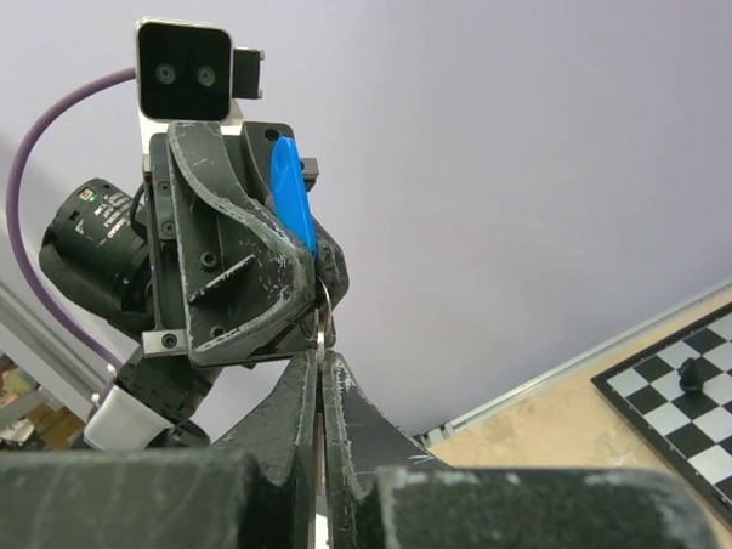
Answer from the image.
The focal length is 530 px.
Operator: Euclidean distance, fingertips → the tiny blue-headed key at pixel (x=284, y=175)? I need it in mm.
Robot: I estimate 66 millimeters.
